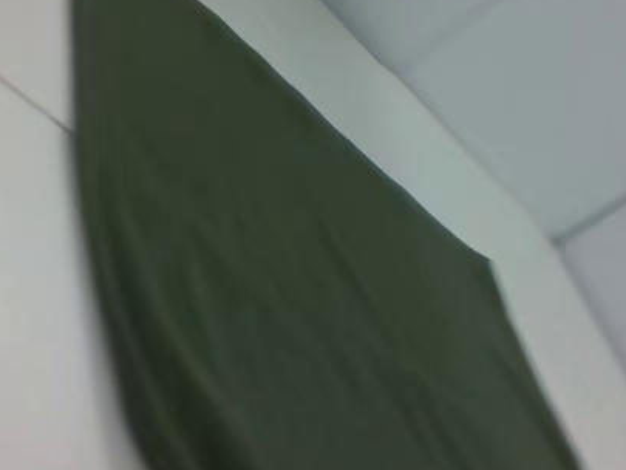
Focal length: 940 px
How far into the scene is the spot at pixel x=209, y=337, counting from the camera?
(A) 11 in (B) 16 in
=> B
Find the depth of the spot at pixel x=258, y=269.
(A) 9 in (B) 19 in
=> B
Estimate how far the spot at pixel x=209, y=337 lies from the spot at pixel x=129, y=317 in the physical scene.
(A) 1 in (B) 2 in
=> B
